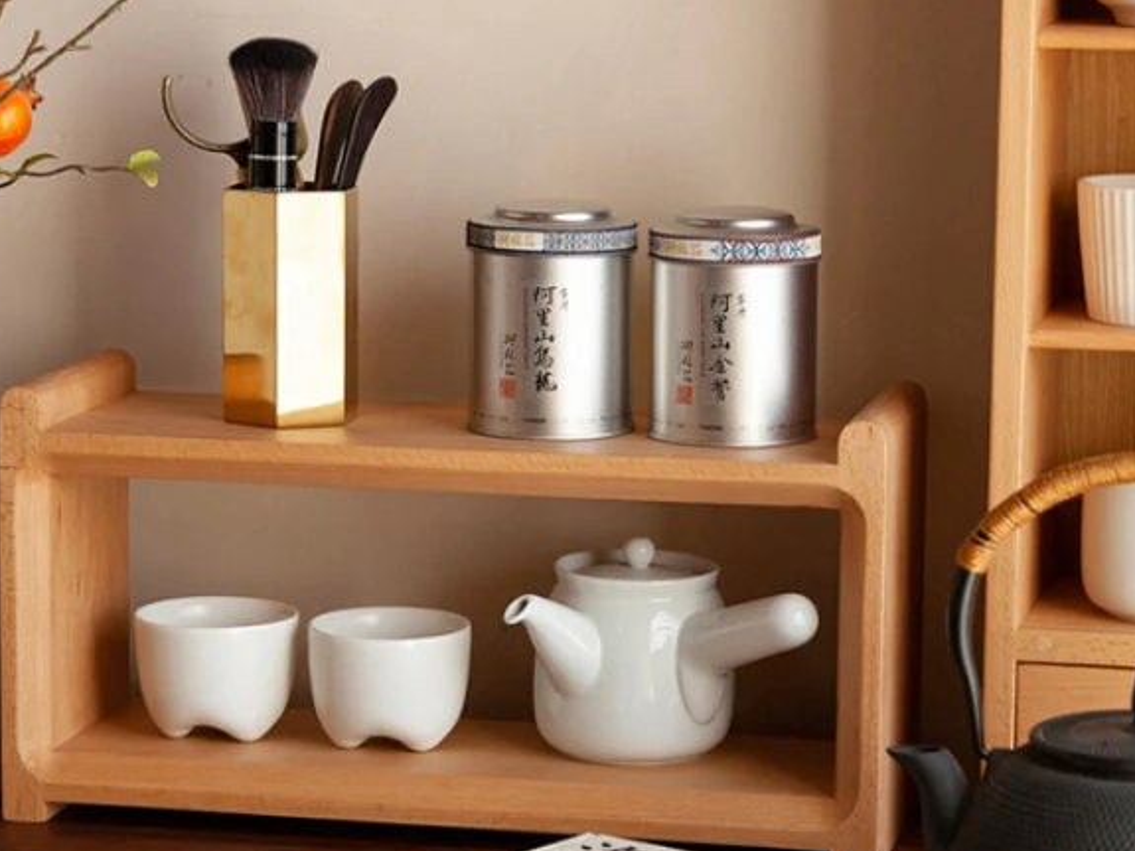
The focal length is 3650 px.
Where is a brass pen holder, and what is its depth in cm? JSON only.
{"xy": [289, 307], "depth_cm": 166.5}
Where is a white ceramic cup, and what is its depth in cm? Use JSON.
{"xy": [216, 664], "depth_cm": 167.8}
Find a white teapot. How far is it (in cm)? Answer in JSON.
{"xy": [644, 652], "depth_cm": 164.6}
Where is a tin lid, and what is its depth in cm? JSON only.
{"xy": [737, 235], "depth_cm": 161.8}
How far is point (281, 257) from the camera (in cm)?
166.0
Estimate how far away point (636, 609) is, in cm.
164.8
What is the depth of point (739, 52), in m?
1.74
